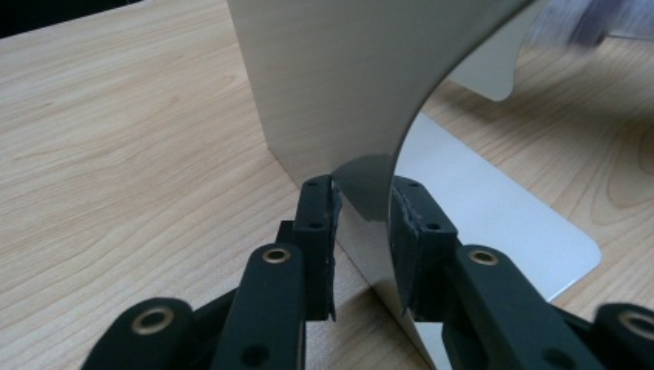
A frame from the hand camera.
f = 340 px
### From the camera's point of view, is the spot at [218, 319] or the spot at [48, 224] farther away?
The spot at [48, 224].

### Estimate how far from the lens the spot at [407, 333] is.
0.104 m.

### What's the camera depth reading for the spot at [144, 344]?
0.051 m.

### Report the point-to-point distance between the spot at [144, 344] and the spot at [407, 333].
0.078 m.

### Is the spot at [622, 193] nearer than 0.064 m to the camera or not?
No.

### Estimate how far from the lens the spot at [275, 130] is.
0.155 m.

### how far away is the spot at [412, 174] from the camera in this shot
0.164 m.

